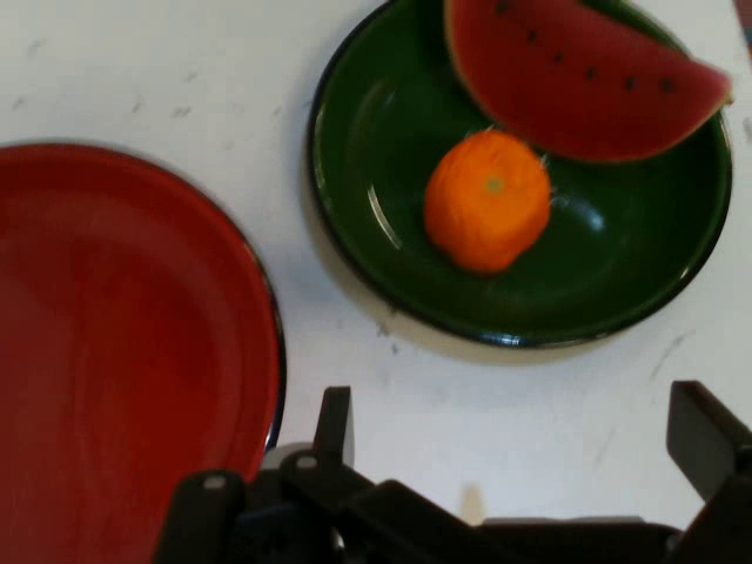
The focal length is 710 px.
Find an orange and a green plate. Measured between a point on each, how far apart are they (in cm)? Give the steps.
Orange: pixel (487, 208), depth ~ 34.8 cm
Green plate: pixel (632, 229), depth ~ 39.2 cm
Gap across the image ~ 8.7 cm
Depth gap = 39.2 - 34.8 = 4.4 cm
Straight-line distance = sqrt(gap across the image**2 + depth gap**2) = sqrt(8.7**2 + 4.4**2) = 9.7 cm
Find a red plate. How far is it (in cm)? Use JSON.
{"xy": [142, 363], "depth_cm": 36.0}
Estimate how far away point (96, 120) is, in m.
0.415
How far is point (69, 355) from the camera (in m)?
0.361
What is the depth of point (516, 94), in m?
0.392
